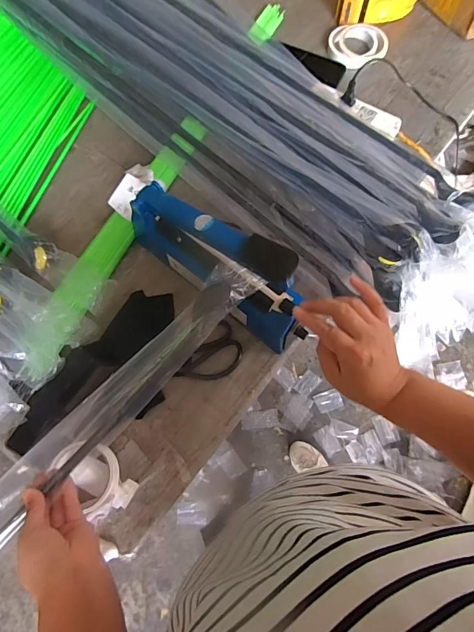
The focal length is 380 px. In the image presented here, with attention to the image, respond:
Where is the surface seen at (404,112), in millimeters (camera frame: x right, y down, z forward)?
(301, -362, 690)

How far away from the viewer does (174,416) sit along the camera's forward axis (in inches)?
20.72

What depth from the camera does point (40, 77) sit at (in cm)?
72.2

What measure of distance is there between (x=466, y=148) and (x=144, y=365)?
1185mm

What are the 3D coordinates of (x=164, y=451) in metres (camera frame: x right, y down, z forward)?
(-0.096, 0.184, 0.508)

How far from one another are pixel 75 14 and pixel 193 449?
77.9 cm

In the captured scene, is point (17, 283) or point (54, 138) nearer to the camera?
point (17, 283)

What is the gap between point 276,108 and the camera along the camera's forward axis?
2.020ft

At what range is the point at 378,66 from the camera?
716 mm

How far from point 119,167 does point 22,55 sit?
29.7 cm

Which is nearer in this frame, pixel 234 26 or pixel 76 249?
pixel 76 249

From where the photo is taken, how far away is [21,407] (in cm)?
47.3

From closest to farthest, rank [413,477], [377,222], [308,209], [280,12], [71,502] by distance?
[71,502]
[377,222]
[308,209]
[280,12]
[413,477]

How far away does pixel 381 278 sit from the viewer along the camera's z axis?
547mm

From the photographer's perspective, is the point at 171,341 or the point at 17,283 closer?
the point at 171,341

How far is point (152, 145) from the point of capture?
663 mm

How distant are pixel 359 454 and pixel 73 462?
101.4cm

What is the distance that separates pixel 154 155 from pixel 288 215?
9.70 inches

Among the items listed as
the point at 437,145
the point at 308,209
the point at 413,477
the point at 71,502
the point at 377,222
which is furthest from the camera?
the point at 413,477

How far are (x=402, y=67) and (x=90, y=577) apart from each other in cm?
91.4

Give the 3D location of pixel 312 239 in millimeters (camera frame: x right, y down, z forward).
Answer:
(120, -116, 597)

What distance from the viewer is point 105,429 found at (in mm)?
417

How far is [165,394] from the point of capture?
536mm
